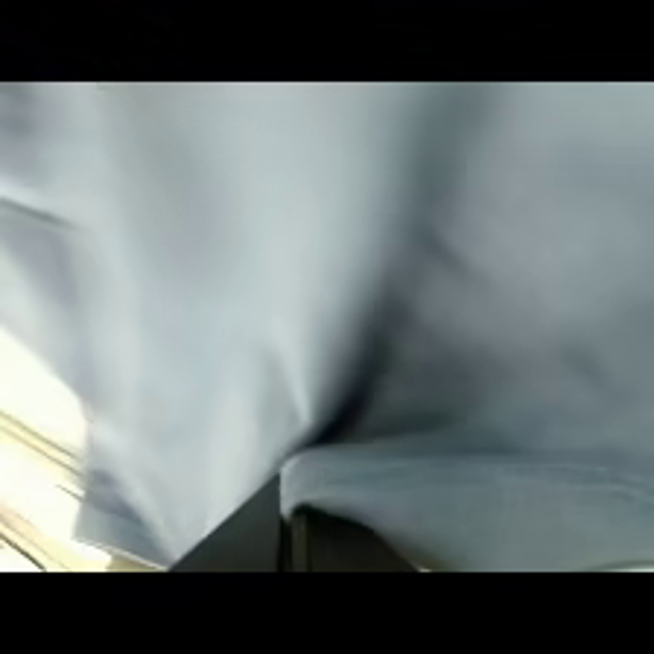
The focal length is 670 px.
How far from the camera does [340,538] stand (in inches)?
5.78

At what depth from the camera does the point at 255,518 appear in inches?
6.24
